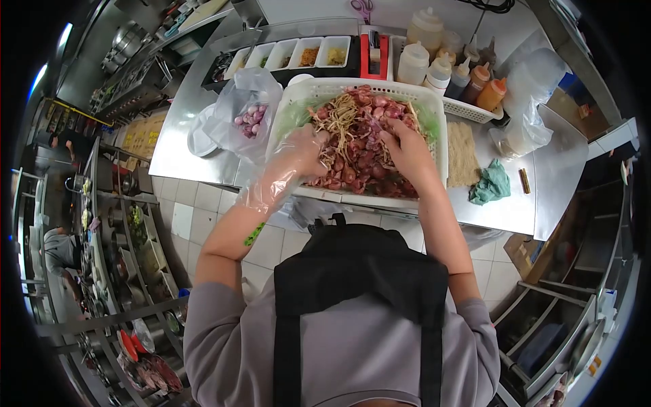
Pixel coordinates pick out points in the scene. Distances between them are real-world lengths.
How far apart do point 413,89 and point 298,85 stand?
0.254 metres

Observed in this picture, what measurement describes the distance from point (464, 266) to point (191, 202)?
187.1 cm

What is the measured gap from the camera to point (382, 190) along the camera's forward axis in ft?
1.257

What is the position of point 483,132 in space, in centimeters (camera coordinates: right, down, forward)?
(42.3, -20.8, 42.7)

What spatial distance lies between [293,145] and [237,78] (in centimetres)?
20.1

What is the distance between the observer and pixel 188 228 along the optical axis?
148.7 cm

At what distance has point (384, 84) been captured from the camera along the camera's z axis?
15.25 inches

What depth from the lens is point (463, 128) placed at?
16.47 inches

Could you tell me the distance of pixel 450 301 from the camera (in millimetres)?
229

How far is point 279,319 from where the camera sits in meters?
0.205

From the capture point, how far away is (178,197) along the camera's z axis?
60.48 inches

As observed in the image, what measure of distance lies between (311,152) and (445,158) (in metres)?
0.249

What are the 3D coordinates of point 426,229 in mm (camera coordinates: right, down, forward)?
(160, 34, 313)

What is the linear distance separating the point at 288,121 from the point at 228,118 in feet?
0.747

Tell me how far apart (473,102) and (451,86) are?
0.075 m

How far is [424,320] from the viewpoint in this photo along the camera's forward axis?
20.0cm

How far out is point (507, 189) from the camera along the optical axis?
367 millimetres

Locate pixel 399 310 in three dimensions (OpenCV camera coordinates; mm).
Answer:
(81, 118, 210)
